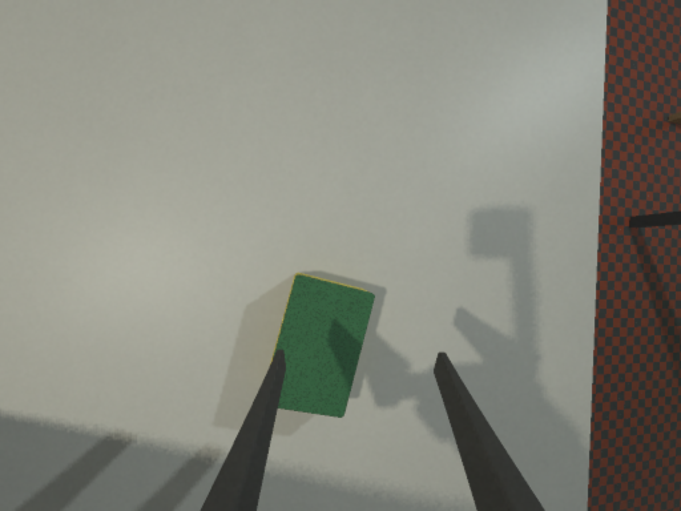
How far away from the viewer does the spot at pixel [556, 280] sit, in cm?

25.6

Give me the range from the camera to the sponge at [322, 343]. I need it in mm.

184

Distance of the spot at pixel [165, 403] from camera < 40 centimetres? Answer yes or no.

Yes.

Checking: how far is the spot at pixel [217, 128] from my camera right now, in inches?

7.7

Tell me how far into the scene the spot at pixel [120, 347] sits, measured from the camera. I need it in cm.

18.4

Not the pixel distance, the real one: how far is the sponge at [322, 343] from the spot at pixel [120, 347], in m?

0.143

